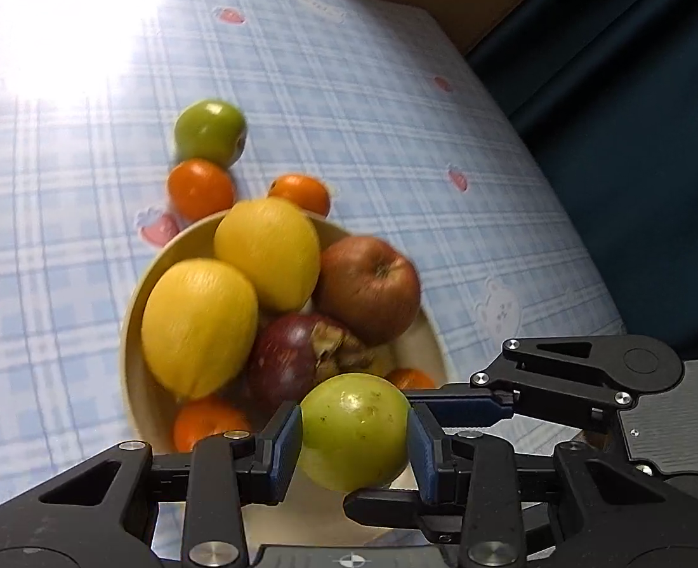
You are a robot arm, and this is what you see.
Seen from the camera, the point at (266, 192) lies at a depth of 12 inches.
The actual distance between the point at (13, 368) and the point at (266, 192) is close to 7 inches.
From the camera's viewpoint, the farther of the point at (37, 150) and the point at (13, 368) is the point at (37, 150).
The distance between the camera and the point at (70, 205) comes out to 9 inches.
